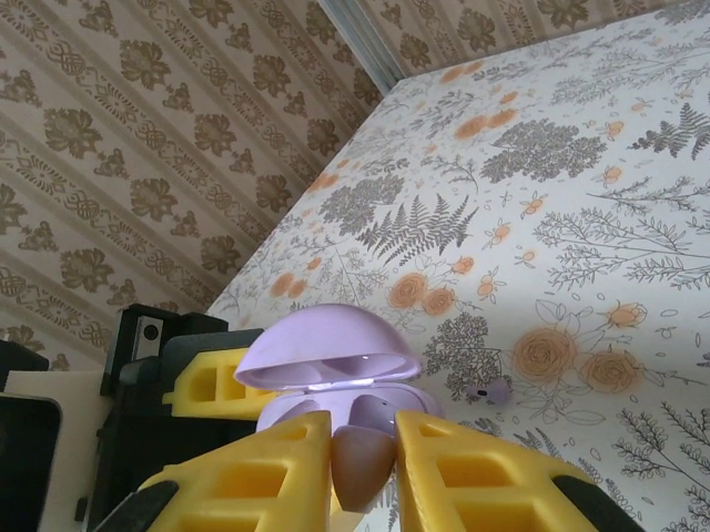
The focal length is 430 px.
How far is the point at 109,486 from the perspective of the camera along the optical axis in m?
0.134

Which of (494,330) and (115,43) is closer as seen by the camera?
(494,330)

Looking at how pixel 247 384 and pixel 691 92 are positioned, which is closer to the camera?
pixel 247 384

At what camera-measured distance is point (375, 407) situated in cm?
10.1

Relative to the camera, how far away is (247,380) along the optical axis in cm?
11.1

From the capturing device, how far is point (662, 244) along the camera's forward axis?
0.912 feet

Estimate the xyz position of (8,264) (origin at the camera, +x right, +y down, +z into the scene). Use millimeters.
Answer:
(-474, -2, 580)

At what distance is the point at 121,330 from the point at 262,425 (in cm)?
8.3

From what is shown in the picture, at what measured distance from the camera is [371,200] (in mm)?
562

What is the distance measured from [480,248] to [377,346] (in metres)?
0.304

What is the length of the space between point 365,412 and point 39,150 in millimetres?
670

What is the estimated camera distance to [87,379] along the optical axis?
0.506 feet

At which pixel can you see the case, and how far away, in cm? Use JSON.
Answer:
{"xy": [333, 356], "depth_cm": 9.6}

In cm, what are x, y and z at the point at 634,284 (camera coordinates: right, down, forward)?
(17.6, 1.2, 27.3)

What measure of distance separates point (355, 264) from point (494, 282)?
0.182 metres

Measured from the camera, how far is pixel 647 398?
0.229 meters

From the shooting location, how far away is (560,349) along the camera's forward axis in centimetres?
27.6

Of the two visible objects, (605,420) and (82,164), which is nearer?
(605,420)
